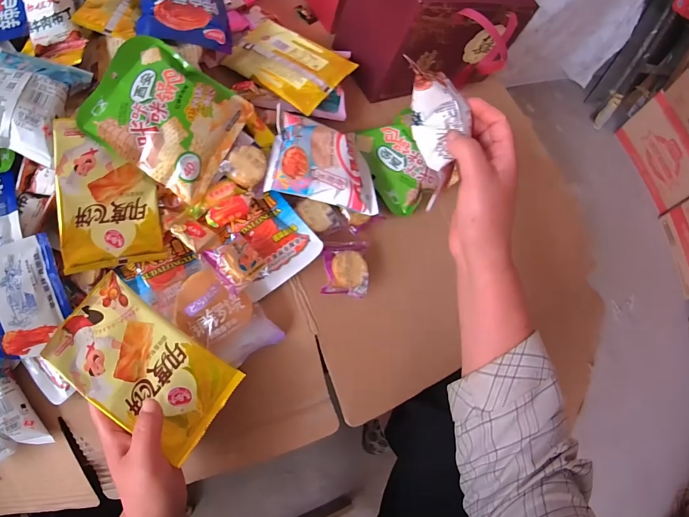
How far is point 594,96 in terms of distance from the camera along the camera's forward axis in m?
1.44

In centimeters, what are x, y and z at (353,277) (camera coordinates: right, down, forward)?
(0.9, 2.0, 40.6)

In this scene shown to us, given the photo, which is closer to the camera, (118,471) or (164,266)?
(118,471)

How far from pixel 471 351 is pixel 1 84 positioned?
0.50m

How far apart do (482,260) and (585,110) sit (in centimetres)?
165.1

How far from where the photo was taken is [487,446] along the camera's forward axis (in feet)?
1.00

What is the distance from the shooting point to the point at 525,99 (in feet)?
4.40

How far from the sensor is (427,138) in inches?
12.38

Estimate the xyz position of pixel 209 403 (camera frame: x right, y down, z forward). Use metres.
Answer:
(-0.109, 0.126, 0.298)

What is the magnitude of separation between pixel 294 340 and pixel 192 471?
17.7 centimetres

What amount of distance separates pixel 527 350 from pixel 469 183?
150 millimetres

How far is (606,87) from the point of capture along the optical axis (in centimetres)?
139.1

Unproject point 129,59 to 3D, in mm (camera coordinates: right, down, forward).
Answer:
(-205, -200, 301)

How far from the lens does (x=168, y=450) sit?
266 mm

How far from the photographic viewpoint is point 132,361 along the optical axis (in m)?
0.28

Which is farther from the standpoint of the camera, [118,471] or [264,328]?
[264,328]

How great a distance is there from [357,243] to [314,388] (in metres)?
0.16

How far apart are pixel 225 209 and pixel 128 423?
0.23 m

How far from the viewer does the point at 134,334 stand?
0.29m

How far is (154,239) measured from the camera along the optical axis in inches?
13.54
